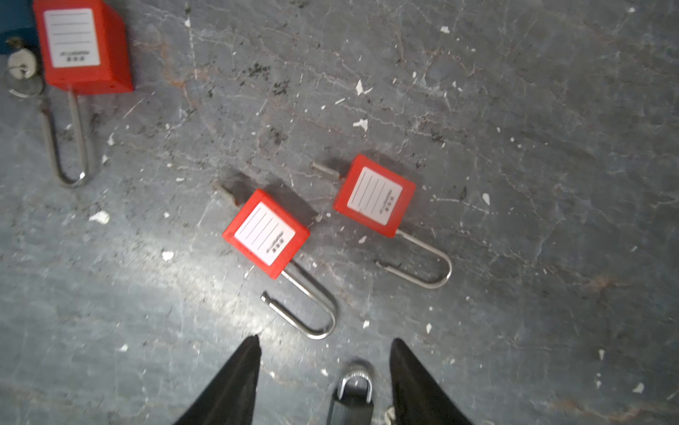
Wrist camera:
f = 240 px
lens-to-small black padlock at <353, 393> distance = 0.19 m
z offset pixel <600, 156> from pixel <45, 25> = 0.05 m
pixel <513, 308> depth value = 0.19 m
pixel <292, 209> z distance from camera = 0.18 m
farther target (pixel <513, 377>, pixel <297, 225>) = pixel <513, 377>
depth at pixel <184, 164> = 0.17 m
